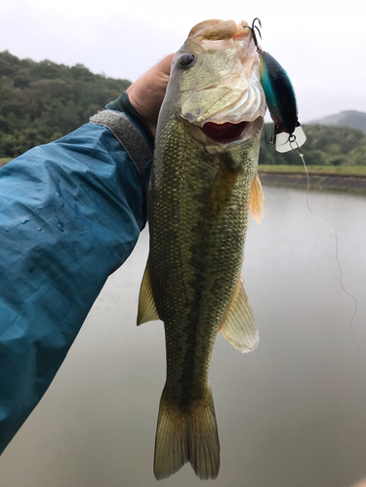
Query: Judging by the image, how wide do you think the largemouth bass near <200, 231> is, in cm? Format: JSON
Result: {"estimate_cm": 9.4}
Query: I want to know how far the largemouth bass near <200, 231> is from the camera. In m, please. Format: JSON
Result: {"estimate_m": 0.286}
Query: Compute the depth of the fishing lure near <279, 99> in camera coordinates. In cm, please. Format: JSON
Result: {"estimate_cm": 26.1}
